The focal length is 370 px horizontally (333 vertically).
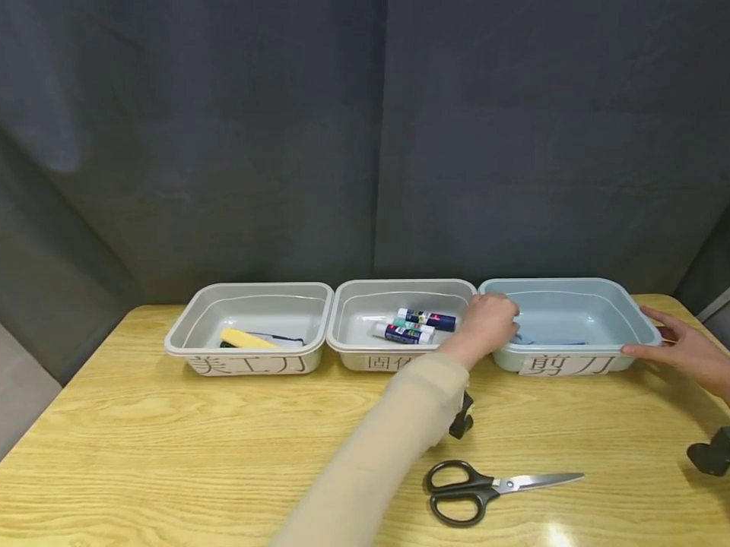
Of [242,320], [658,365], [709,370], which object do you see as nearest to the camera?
[709,370]

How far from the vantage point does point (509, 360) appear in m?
0.50

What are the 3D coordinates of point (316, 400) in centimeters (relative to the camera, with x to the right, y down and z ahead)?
(-6.5, 19.5, 52.2)

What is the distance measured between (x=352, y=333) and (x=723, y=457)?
472 millimetres

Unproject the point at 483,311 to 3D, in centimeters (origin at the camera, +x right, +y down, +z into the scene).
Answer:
(14.6, 5.2, 45.0)

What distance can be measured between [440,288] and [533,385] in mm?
206

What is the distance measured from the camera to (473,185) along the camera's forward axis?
1.602 ft

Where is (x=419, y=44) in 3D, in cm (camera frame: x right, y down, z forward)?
(5.5, -25.5, 36.8)

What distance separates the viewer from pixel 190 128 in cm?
43.2

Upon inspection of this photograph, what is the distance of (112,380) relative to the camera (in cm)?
58.9

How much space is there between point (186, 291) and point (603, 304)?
28.28 inches

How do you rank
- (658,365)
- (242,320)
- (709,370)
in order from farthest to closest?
(242,320) > (658,365) > (709,370)

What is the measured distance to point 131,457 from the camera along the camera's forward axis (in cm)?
48.2

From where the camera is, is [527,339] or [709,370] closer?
[709,370]

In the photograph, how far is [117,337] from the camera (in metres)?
0.67

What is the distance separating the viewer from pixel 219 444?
482 mm

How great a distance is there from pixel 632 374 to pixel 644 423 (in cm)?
8.3

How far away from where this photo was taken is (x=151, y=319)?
70.1 centimetres

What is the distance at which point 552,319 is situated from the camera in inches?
23.02

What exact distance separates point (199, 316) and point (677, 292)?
0.81 m

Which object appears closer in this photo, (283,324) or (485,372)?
(485,372)

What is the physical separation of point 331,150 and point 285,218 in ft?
0.45

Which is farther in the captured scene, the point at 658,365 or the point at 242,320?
the point at 242,320
